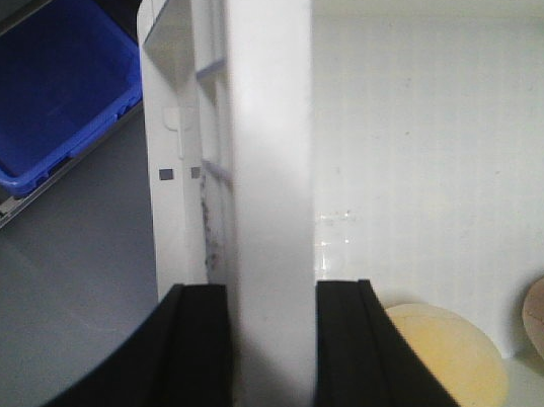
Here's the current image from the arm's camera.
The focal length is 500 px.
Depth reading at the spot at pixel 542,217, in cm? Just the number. 38.3
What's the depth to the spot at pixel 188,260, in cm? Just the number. 23.4
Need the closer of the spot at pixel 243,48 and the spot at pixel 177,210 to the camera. spot at pixel 243,48
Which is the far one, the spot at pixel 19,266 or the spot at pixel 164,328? spot at pixel 19,266
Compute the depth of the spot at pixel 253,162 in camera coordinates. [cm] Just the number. 8.4
